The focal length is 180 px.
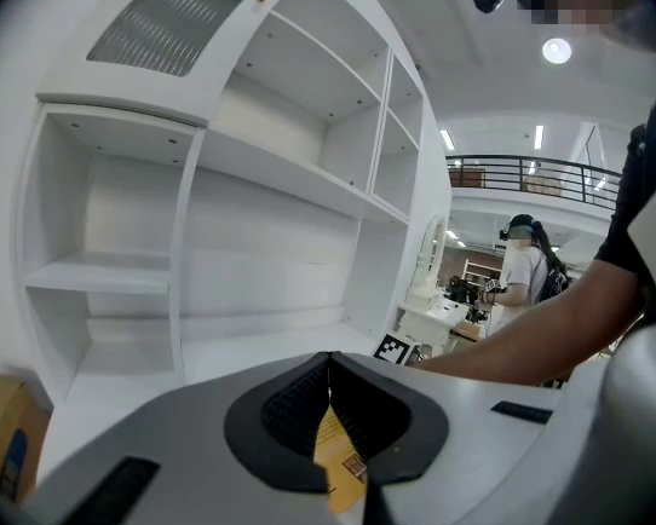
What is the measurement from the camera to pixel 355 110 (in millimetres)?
511

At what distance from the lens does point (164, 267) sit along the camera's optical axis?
37.1 centimetres

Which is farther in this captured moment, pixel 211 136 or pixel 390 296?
pixel 390 296

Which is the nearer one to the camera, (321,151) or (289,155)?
(289,155)

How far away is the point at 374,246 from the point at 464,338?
1.066 meters

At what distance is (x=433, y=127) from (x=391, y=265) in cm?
158.9

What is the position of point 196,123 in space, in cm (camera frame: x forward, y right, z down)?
(19.9, -19.5, -20.8)

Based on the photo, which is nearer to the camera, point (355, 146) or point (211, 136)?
point (211, 136)

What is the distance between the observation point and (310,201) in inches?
26.02

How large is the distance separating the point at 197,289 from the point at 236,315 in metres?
0.153

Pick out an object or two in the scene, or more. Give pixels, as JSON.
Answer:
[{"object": "book", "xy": [337, 459]}]

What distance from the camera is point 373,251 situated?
0.804 m

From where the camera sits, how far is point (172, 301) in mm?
236

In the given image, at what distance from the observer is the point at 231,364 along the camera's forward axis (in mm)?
423

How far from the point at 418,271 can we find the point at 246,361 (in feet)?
4.980

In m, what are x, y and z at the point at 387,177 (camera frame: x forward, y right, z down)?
(0.749, 0.266, -0.379)

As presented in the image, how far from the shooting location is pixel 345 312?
89.4 centimetres

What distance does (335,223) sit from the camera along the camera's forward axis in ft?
2.523
